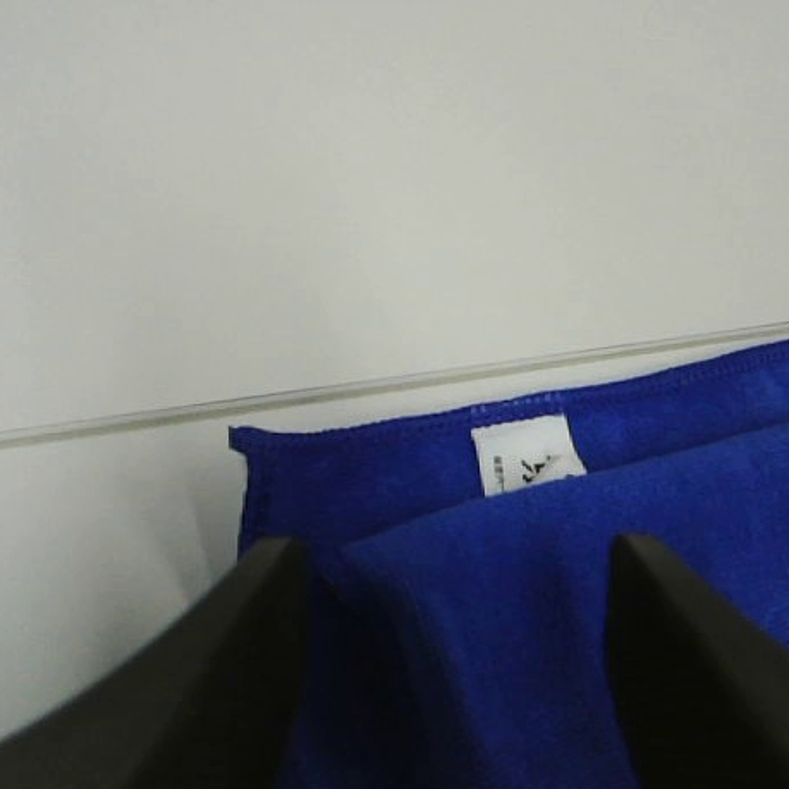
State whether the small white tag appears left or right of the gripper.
Right.
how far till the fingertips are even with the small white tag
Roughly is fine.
Around 81 millimetres.
